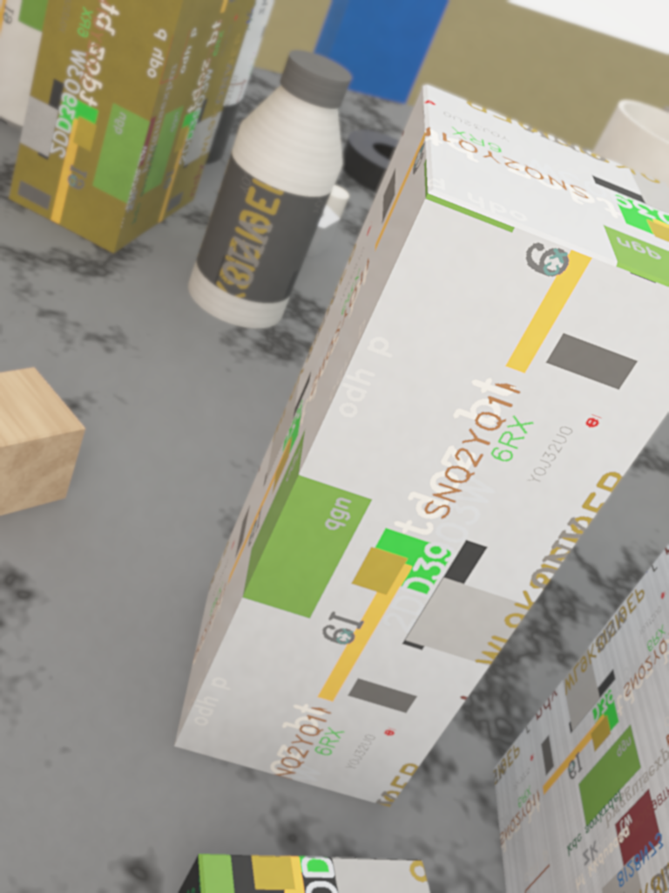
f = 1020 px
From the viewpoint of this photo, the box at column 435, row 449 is 238 mm away.
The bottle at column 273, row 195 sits 467 mm from the camera.
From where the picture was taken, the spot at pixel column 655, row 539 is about 498 mm away.
